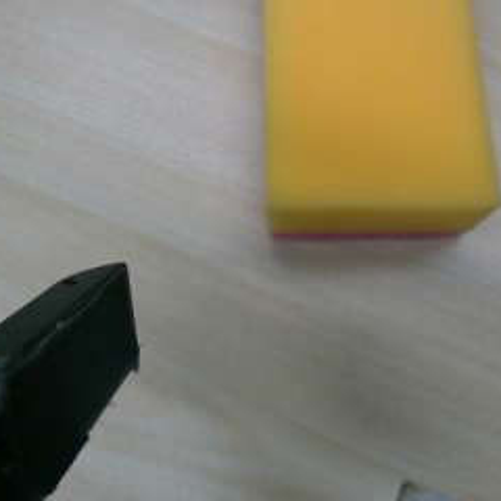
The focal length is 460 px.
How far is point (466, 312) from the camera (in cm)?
15.6
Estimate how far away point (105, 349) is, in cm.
7.7
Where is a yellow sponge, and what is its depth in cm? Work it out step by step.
Location: (380, 170)
Endpoints: (266, 117), (485, 117)
Size in pixels = 485 − 266 = 219 px
Actual size ≈ 6.6 cm
Distance from the camera = focal length × actual size ÷ size in pixels = 460 × 6.6 ÷ 219 = 13.9 cm
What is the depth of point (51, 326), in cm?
6.6
